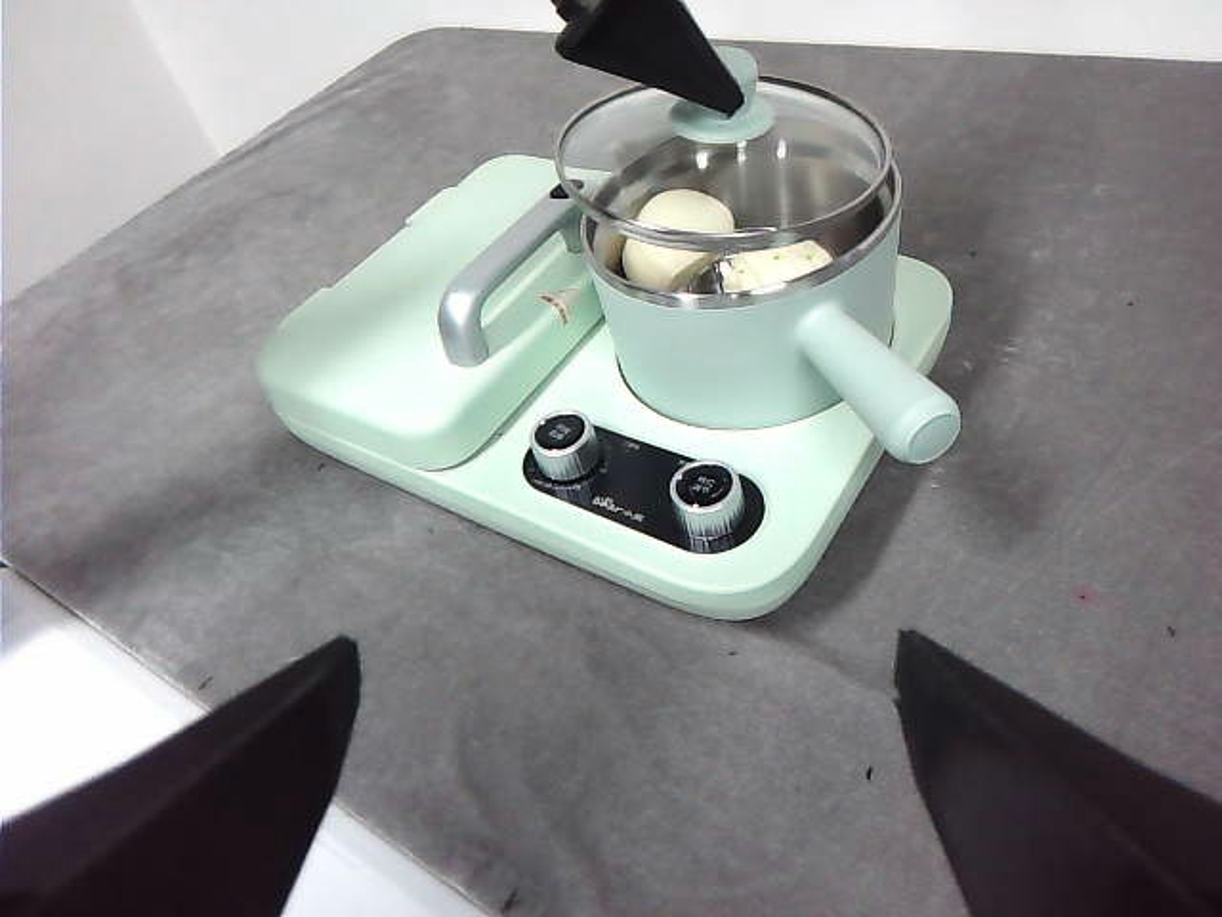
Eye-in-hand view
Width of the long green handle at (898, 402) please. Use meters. 0.027 meters.
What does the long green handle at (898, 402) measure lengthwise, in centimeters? 8.6 centimeters.
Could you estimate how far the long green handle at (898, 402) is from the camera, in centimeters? 35.0 centimeters.
